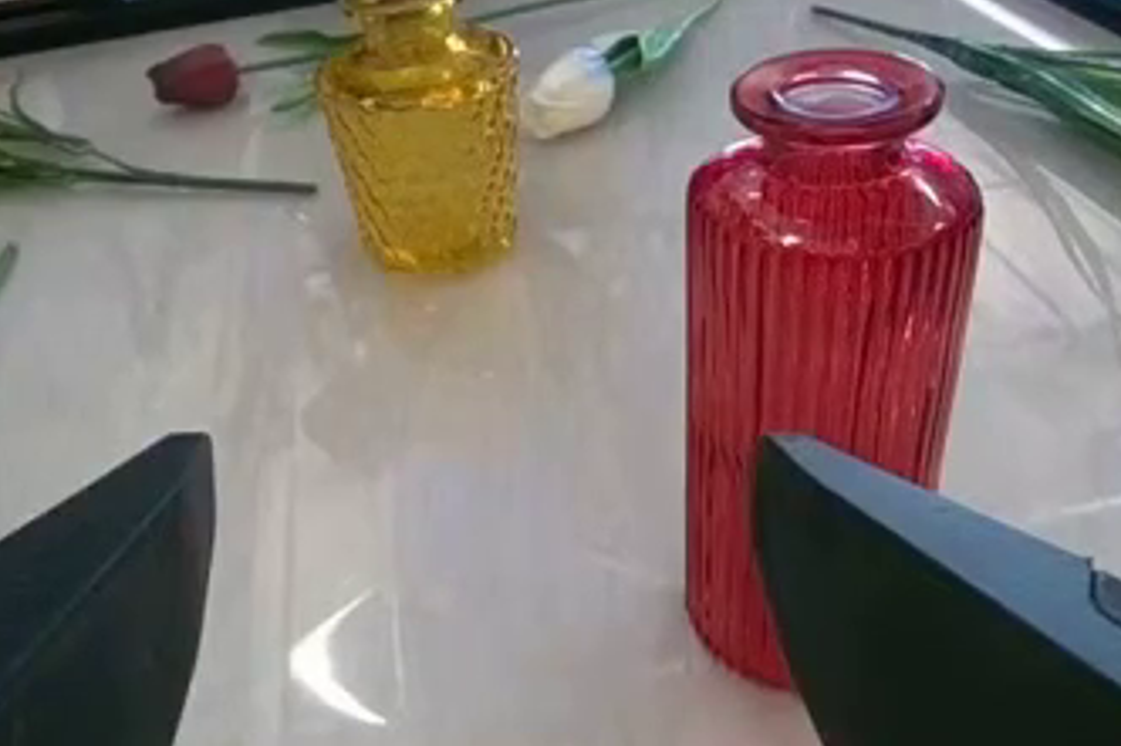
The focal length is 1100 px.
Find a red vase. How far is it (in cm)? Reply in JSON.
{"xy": [835, 210], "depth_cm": 18.8}
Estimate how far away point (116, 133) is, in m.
0.565
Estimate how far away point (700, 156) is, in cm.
44.8
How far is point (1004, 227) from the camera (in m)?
0.376
